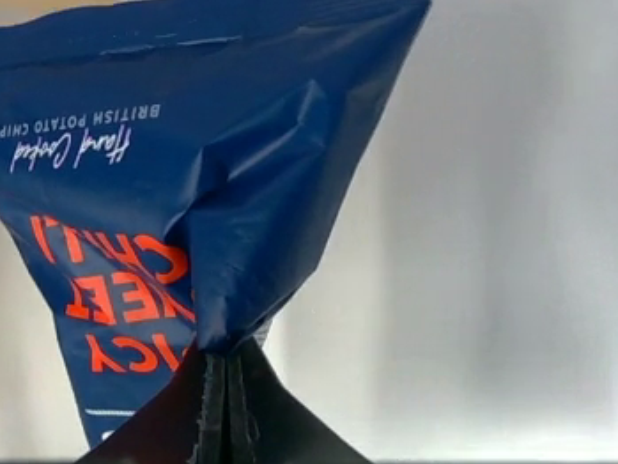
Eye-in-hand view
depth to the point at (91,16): 15.6 centimeters
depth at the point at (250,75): 13.8 centimeters
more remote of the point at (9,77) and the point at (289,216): the point at (9,77)
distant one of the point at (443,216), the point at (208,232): the point at (443,216)
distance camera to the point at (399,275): 27.9 centimeters
